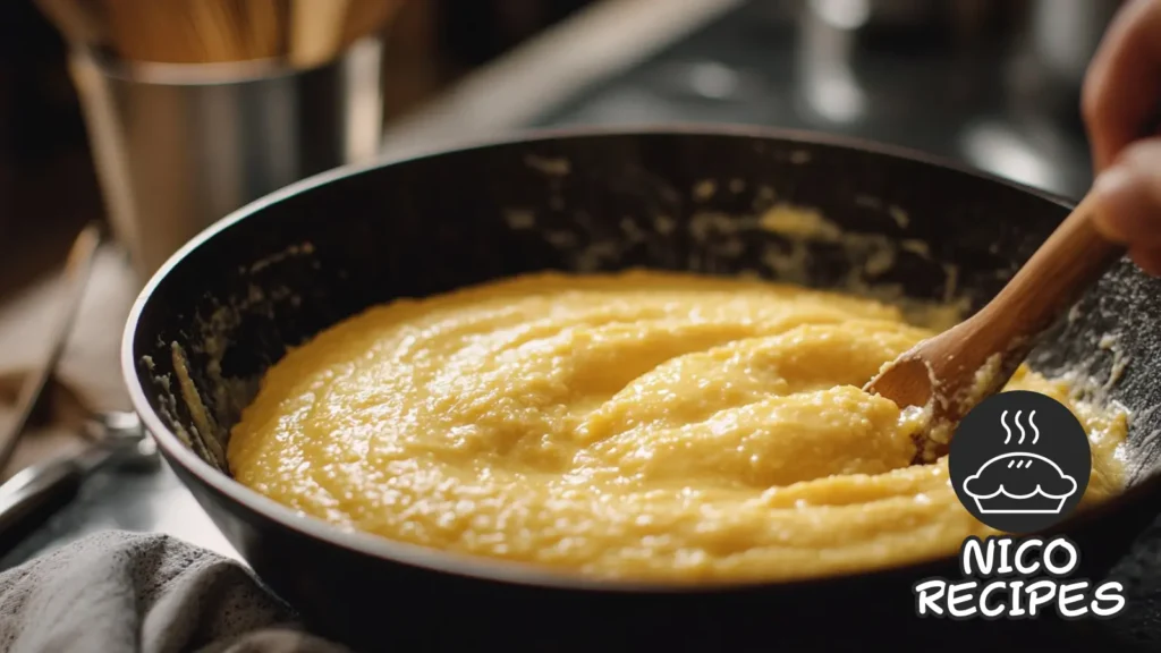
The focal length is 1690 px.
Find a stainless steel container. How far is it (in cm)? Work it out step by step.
Pixel: (219, 136)
Edge pixels: (98, 167), (381, 96)
Apparent span = sqrt((381 - 98)**2 + (167 - 96)**2) = 292 px
Physical span ~ 11.6 cm
Depth = focal length * physical span / apparent span = 1690 * 11.6 / 292 = 67.1 cm
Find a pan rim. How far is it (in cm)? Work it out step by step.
Pixel: (482, 562)
Edge pixels: (161, 451), (1067, 206)
Apparent span = sqrt((1067 - 161)**2 + (451 - 206)**2) = 939 px
Physical span ~ 23.2 cm
Depth = focal length * physical span / apparent span = 1690 * 23.2 / 939 = 41.8 cm
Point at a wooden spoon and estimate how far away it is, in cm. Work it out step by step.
Pixel: (997, 332)
Edge pixels: (917, 458), (1099, 235)
Apparent span = sqrt((1099 - 917)**2 + (458 - 235)**2) = 288 px
Physical span ~ 8.7 cm
Depth = focal length * physical span / apparent span = 1690 * 8.7 / 288 = 51.1 cm
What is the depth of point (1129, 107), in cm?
52.7
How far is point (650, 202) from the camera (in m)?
0.65
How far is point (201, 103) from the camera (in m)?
0.66
